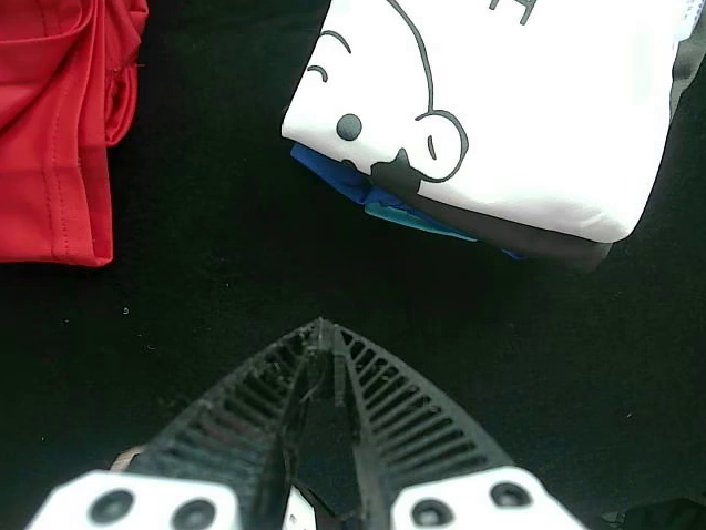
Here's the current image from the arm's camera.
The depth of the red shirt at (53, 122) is 220 millimetres.
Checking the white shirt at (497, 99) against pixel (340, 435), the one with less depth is the white shirt at (497, 99).
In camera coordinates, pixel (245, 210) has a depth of 264 millimetres.
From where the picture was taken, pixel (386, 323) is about 284 millimetres away.
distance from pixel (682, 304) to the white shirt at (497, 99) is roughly 203 millimetres
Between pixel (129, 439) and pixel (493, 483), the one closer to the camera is pixel (493, 483).
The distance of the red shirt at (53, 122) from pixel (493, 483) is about 230 millimetres.
